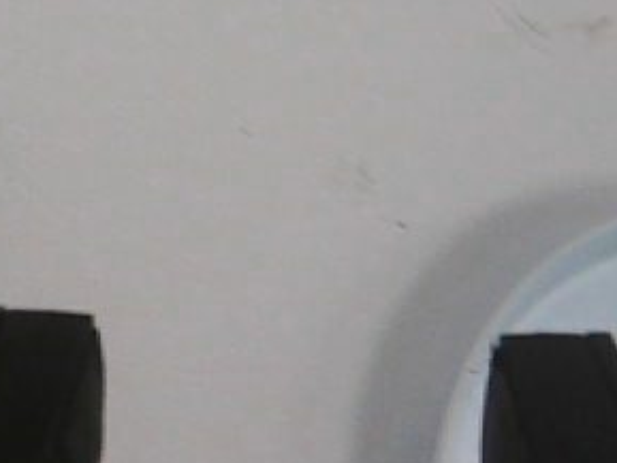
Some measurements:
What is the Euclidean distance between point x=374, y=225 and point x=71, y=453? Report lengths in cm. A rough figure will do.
about 21 centimetres
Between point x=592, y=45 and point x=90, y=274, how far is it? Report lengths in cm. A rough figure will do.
about 17 centimetres
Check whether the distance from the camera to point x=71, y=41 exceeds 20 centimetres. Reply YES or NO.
YES
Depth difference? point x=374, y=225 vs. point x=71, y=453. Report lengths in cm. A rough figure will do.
about 20 centimetres
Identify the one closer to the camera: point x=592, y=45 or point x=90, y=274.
point x=90, y=274
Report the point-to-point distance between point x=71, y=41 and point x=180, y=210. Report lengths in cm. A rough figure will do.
about 5 centimetres
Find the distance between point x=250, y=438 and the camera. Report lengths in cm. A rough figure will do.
about 29 centimetres
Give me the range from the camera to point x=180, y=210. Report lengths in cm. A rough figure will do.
about 29 centimetres
